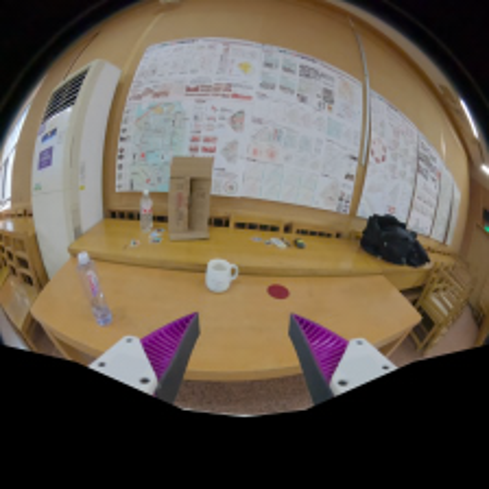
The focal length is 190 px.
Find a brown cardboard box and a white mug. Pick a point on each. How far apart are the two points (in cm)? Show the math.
Brown cardboard box: at (191, 180), depth ≈ 93.2 cm
White mug: at (219, 276), depth ≈ 64.8 cm
Difference across the image ≈ 48.4 cm
Depth difference = 93.2 - 64.8 = 28.4 cm
Total distance = sqrt(difference across the image^2 + depth difference^2) = sqrt(48.4^2 + 28.4^2) = 56.1 cm
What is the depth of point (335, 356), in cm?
8.6
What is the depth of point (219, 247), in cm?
91.8
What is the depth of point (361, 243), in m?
1.228
